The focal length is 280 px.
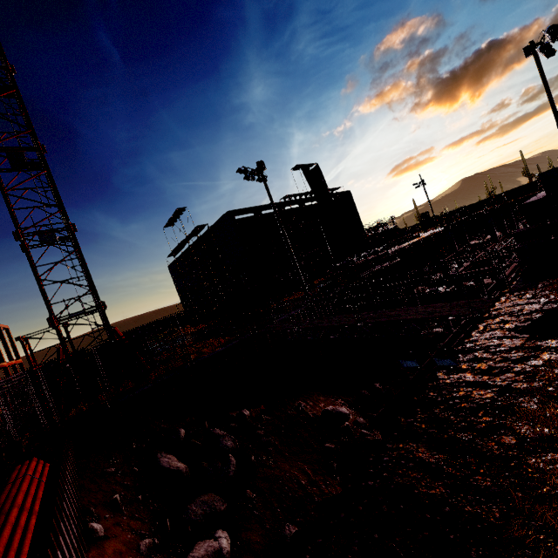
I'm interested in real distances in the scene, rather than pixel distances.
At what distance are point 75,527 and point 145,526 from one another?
2.25 metres

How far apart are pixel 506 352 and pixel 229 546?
27.9ft

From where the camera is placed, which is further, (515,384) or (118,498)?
(118,498)

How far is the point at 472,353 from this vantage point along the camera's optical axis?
5.83 meters

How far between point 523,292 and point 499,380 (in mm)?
4889

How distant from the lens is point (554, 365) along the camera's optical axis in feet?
14.8

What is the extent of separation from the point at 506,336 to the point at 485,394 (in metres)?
2.31

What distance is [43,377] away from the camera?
11828 millimetres

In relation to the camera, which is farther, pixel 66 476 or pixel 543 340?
pixel 66 476

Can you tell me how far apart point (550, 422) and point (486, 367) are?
1.74m

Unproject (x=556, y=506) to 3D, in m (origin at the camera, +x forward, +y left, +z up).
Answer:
(2.61, -2.60, -2.13)

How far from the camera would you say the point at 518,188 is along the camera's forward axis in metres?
57.7

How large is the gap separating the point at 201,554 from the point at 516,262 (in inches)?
1140

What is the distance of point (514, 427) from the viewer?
12.0 ft

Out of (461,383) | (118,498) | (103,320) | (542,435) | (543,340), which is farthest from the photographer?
(103,320)

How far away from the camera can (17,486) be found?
5867 millimetres

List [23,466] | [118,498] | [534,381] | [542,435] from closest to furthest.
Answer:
[542,435], [534,381], [23,466], [118,498]

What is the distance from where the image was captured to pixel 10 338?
31000mm

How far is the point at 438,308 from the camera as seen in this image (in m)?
9.20

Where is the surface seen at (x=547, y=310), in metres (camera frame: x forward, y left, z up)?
(6.42, -6.19, -0.73)

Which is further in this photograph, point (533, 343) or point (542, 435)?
point (533, 343)

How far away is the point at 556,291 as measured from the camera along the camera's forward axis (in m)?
7.04

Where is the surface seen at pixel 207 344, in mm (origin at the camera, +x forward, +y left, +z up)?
(17875, 4553, -4217)
